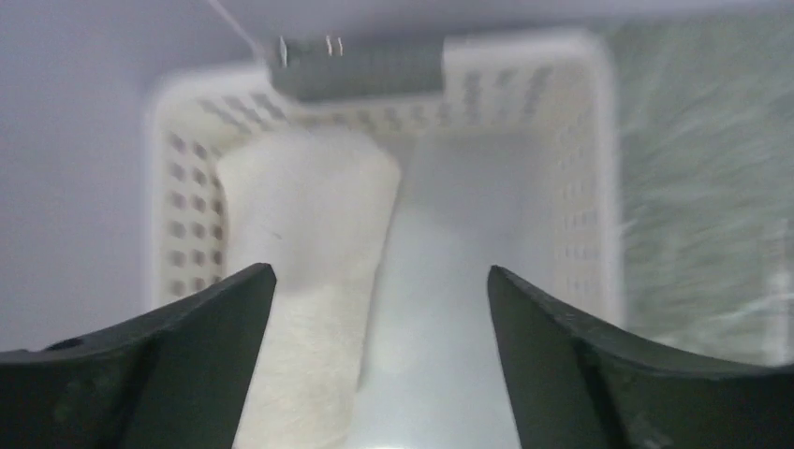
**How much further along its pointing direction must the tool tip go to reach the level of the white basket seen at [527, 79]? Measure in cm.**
Something like 8.5 cm.

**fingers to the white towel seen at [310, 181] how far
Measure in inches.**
It's 3.3 in.

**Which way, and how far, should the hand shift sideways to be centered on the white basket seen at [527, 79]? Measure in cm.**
6.4 cm to the right to line up with the white basket seen at [527, 79].

